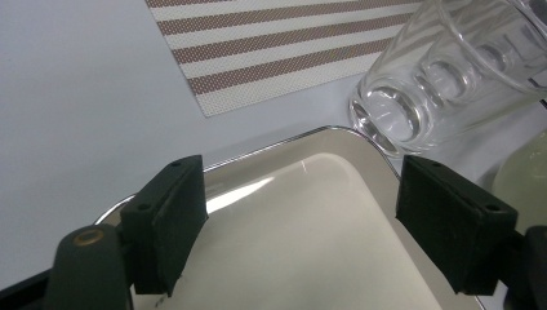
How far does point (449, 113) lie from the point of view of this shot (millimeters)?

148

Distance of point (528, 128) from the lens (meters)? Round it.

0.26

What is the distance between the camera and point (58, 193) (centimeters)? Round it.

12

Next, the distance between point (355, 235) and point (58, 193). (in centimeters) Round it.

14

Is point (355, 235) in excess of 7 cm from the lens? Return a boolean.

true

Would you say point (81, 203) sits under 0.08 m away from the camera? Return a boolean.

false

